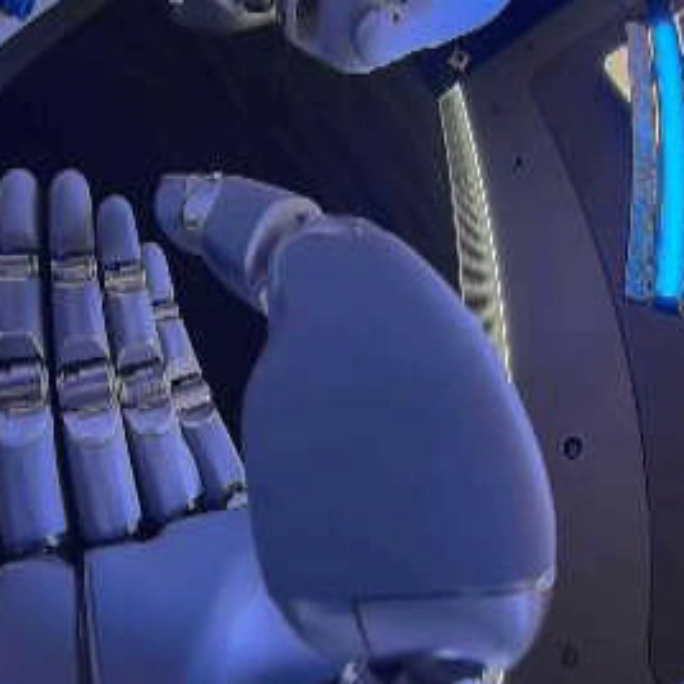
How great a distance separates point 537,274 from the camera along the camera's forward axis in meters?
1.68

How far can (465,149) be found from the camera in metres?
2.32

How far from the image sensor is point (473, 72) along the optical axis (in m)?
2.47

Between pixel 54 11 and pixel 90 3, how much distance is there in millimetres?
65

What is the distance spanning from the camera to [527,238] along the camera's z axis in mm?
1780

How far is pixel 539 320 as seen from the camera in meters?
1.60

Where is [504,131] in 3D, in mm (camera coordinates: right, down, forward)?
(1154, -1094, 2084)

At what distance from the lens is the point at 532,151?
73.44 inches

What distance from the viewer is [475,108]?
236.2 centimetres

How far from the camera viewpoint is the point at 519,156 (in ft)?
6.37

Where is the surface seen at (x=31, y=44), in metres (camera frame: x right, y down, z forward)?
(-0.262, -0.212, 0.170)

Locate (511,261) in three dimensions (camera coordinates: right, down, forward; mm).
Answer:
(961, -335, 1827)

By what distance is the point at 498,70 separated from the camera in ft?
7.33
